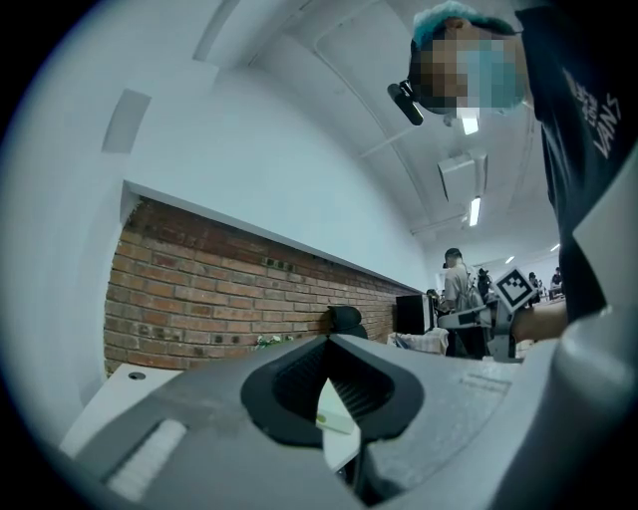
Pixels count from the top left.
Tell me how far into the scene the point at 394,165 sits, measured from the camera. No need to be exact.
1.93 metres
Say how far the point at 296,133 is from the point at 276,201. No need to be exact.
0.72 metres
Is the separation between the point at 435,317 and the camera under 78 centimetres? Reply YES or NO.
NO
